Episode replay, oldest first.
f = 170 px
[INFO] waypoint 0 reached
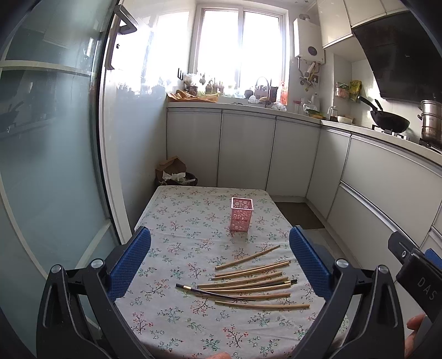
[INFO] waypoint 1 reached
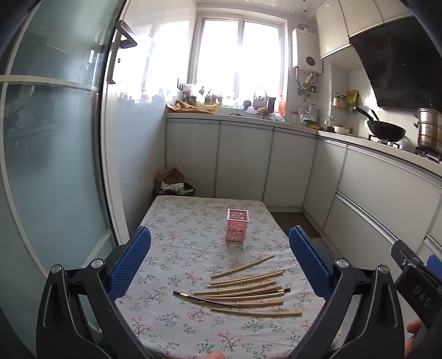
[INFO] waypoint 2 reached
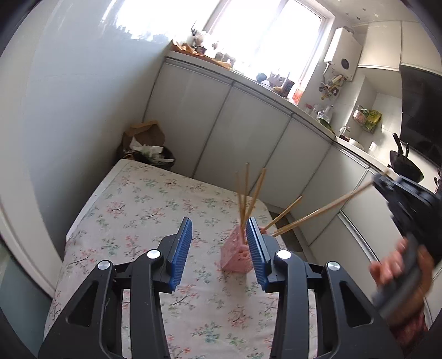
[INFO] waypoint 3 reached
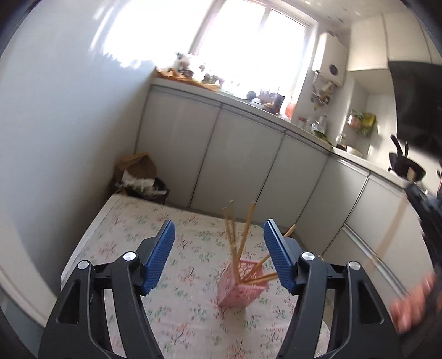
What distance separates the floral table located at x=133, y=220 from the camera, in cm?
around 44.3 cm

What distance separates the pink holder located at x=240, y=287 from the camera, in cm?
around 26.5 cm

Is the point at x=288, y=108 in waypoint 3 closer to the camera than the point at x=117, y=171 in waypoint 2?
no

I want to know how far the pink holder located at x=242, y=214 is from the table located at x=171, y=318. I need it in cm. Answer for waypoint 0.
around 39.6 cm

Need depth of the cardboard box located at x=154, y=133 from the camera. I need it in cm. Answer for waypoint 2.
around 76.0 cm

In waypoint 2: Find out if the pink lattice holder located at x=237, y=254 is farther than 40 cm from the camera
no

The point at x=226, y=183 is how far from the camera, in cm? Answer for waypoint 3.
around 100.8 cm

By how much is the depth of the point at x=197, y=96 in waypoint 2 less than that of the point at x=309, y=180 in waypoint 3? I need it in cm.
24.2 cm

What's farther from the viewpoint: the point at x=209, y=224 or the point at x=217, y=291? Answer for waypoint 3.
the point at x=209, y=224

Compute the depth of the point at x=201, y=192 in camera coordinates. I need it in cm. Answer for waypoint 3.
around 101.1 cm

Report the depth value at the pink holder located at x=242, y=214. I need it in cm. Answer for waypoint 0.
around 57.1 cm

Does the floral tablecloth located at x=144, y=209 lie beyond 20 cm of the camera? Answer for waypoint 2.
yes

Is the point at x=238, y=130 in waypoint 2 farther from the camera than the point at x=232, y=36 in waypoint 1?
no

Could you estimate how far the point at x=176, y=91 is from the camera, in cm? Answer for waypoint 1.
around 131.6 cm

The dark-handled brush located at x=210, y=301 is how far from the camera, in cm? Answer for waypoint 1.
around 35.2 cm

